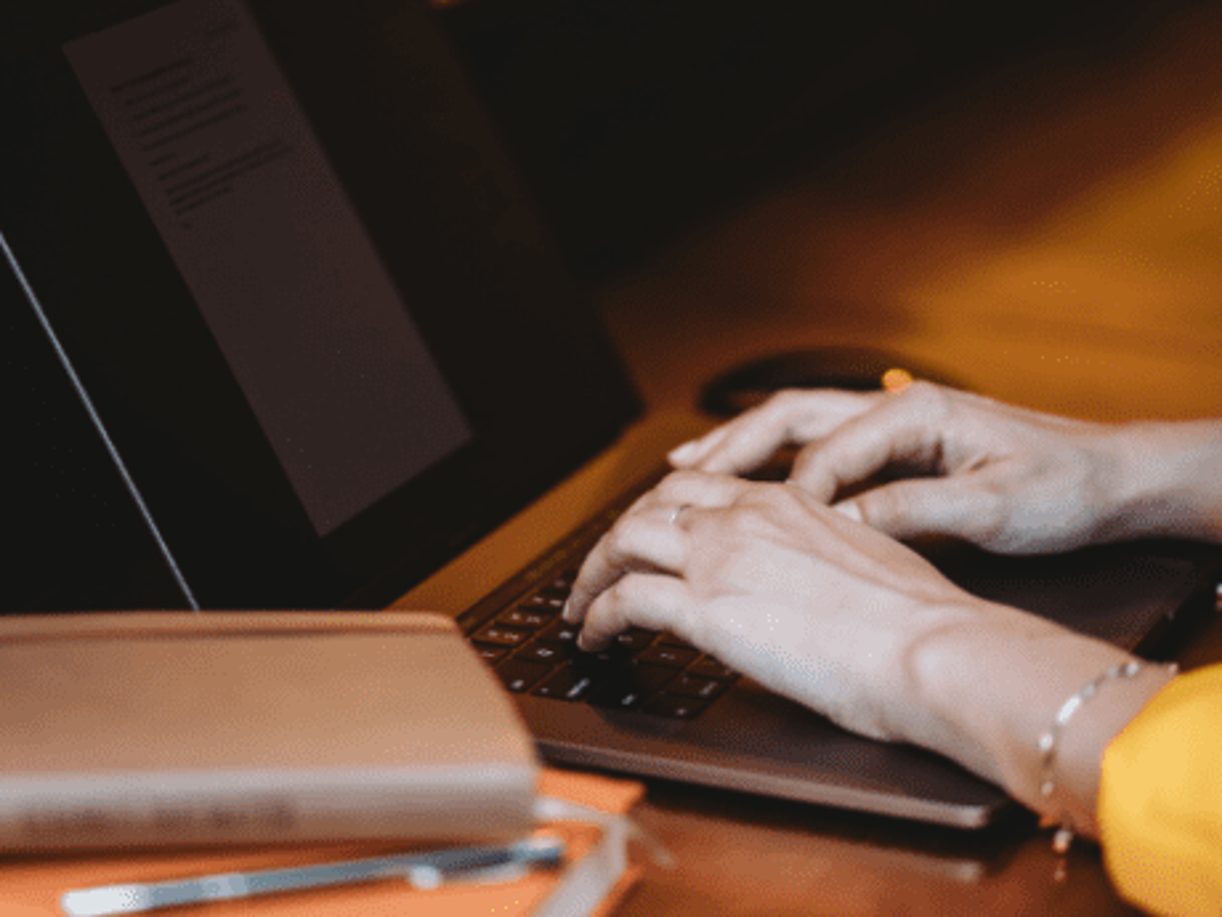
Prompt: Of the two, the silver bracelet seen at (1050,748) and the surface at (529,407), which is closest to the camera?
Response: The silver bracelet seen at (1050,748)

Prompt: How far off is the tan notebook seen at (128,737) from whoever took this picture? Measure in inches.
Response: ~26.9 in

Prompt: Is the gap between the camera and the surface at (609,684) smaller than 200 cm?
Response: Yes

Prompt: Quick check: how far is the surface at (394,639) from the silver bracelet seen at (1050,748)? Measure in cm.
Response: ~20.6 cm

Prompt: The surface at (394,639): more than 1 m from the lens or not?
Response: No

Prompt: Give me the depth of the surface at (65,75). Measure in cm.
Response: ~88.7 cm

